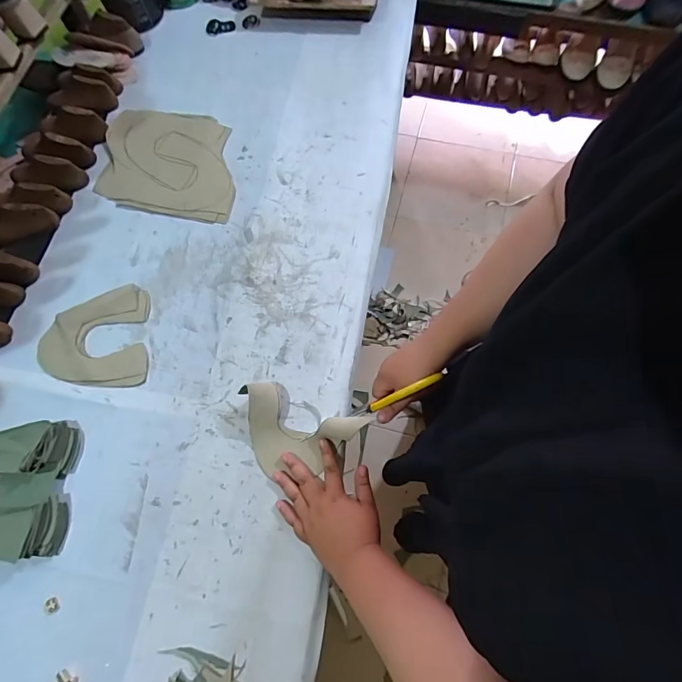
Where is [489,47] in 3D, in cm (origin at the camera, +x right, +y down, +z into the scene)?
(45.5, -90.0, 122.8)

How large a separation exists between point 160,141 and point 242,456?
0.600m

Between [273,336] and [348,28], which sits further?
[348,28]

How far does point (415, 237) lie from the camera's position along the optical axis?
1.545 metres

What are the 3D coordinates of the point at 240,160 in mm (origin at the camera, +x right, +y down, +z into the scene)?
(-185, -332, 735)

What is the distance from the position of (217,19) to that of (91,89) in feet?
1.016

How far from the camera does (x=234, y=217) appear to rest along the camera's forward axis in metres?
0.692

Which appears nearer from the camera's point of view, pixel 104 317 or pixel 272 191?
pixel 104 317

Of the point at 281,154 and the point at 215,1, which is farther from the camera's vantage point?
the point at 215,1

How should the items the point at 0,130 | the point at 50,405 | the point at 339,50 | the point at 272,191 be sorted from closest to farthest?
1. the point at 50,405
2. the point at 272,191
3. the point at 339,50
4. the point at 0,130

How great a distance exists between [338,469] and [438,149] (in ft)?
5.202

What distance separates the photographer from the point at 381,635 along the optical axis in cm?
37.4

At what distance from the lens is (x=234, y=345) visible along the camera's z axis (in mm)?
621

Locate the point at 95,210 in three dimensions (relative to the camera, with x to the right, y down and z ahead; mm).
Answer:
(-438, -233, 713)

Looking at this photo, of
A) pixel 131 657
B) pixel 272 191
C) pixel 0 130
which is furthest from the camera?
pixel 0 130

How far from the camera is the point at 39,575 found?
530mm

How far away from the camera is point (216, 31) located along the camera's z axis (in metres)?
0.858

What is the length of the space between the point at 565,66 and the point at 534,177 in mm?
426

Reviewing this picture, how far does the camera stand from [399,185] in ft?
5.243

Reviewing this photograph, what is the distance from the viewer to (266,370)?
60.7 cm

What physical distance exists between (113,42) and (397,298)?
102.8 cm

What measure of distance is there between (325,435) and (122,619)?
0.342 meters

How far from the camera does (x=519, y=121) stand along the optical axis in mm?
1617
